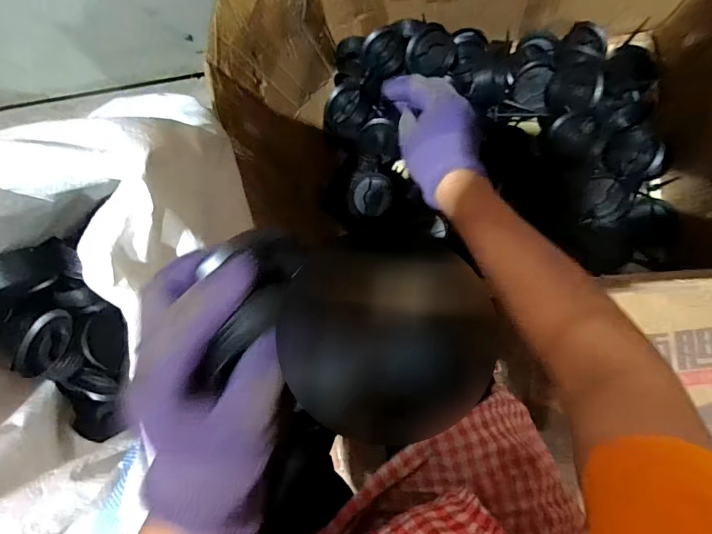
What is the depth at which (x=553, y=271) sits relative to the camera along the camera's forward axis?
0.304m

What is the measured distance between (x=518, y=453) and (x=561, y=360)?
0.147 metres

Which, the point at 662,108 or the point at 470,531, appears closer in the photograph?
the point at 470,531

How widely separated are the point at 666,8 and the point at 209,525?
0.857 meters

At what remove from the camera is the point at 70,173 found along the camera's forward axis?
1.155 ft

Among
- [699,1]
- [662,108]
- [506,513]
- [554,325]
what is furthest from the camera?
[662,108]

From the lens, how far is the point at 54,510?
1.245 ft

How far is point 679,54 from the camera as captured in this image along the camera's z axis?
0.637 metres

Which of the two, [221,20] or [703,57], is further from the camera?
[703,57]

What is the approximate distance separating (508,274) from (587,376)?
92 millimetres

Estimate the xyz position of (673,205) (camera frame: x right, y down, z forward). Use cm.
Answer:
(49.6, -9.6, 64.4)

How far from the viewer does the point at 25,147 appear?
31.8cm

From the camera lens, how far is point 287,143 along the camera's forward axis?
68.9cm

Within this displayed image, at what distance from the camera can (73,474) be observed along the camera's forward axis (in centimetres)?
39.8

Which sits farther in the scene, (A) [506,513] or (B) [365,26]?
(B) [365,26]

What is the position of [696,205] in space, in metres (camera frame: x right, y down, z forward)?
(0.505, -0.091, 0.612)

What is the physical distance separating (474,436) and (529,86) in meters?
0.531

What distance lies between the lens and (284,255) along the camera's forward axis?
21.8cm

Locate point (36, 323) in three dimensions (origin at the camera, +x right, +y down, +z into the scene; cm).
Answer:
(-35.5, 6.2, 45.8)

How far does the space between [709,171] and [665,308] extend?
216mm

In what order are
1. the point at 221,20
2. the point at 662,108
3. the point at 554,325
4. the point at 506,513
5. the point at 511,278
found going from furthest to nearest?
the point at 662,108
the point at 221,20
the point at 506,513
the point at 511,278
the point at 554,325

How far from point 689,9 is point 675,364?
546 mm

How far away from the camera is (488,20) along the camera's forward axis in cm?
65.3
